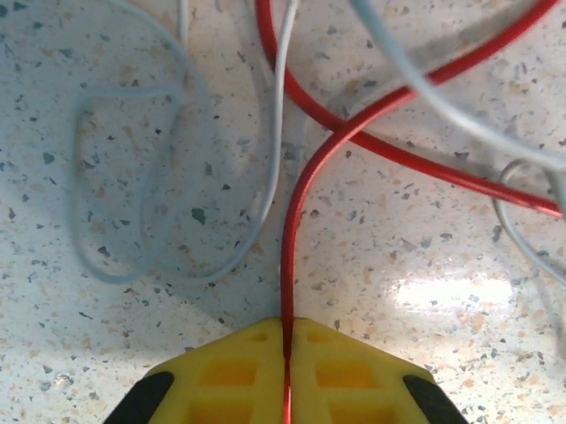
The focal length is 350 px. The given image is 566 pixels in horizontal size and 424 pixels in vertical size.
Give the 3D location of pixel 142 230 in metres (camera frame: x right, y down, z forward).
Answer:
(-0.035, 0.005, 0.087)

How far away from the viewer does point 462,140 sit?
77 millimetres

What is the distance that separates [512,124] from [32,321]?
0.436 ft

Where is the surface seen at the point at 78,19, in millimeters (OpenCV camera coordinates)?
(-44, -41, 74)

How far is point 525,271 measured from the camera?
0.085 m

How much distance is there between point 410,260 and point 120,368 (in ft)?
0.285

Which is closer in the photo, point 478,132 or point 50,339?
point 478,132

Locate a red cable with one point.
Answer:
(291,230)

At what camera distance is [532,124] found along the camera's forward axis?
7.5cm

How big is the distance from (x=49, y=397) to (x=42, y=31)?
10.2 centimetres

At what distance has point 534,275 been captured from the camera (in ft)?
0.279

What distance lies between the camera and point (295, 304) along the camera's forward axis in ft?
0.297

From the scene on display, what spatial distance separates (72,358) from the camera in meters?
0.099

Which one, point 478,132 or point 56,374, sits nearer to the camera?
point 478,132

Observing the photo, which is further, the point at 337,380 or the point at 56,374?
the point at 56,374

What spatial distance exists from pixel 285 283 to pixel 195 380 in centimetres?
3.3

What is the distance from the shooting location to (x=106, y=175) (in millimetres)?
83

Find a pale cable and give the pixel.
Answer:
(277, 114)

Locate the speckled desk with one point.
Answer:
(416, 361)

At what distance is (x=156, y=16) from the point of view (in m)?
0.073
